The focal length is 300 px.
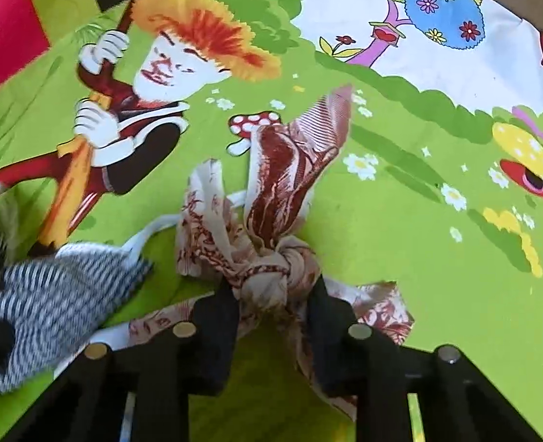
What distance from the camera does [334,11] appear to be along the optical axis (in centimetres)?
24.8

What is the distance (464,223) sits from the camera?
0.149 m

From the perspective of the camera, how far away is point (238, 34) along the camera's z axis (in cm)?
21.7

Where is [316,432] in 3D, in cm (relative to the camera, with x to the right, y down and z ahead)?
(1.8, 8.9, 10.2)

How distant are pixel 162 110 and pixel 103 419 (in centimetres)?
17.6

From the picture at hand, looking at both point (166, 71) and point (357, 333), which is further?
point (166, 71)

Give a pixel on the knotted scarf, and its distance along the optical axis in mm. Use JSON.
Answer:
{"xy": [270, 204], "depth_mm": 125}

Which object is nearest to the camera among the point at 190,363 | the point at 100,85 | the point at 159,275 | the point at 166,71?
the point at 190,363

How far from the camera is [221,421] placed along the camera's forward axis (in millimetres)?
103

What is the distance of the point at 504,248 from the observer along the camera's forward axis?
0.143m

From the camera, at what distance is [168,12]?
0.586ft

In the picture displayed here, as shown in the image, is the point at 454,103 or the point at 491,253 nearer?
the point at 491,253

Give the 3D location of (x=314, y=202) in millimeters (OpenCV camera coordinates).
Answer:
(22, -9, 151)

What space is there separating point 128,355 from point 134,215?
0.088 metres

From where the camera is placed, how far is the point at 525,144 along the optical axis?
18.8 cm

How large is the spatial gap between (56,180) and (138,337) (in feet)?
0.361

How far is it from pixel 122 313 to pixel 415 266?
0.141m

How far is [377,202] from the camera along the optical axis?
153mm
